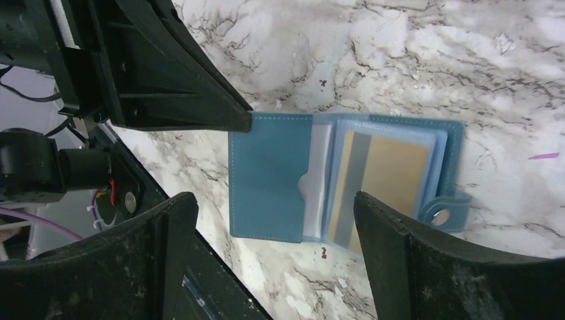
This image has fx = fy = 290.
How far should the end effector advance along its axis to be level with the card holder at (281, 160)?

50 mm.

